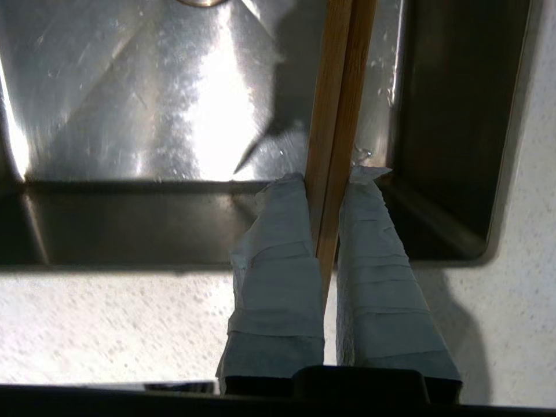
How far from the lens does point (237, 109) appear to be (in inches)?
17.81

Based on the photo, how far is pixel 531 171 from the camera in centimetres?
26.6

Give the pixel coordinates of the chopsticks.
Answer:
[339, 86]

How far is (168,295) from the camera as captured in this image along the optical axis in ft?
0.93

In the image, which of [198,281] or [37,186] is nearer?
[198,281]

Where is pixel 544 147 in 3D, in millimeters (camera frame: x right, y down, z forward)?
(192, -44, 261)

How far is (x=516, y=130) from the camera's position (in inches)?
10.22

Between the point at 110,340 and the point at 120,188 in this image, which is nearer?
the point at 110,340

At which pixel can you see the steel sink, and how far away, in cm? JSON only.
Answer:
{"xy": [145, 116], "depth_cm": 45.1}

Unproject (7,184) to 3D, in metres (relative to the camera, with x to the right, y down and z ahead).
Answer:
(-0.319, -0.028, 0.444)

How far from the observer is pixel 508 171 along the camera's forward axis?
26.9cm

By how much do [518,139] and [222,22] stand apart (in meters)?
0.33

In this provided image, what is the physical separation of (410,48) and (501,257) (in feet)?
0.85

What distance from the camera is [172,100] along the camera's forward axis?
1.468 feet

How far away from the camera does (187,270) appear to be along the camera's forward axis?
0.28 m

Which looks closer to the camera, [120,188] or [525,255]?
[525,255]

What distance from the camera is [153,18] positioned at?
42.6 centimetres

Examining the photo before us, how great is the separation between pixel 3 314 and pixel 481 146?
1.286 ft

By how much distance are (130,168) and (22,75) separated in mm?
158

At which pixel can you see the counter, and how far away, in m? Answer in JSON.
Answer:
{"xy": [87, 324], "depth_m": 0.286}
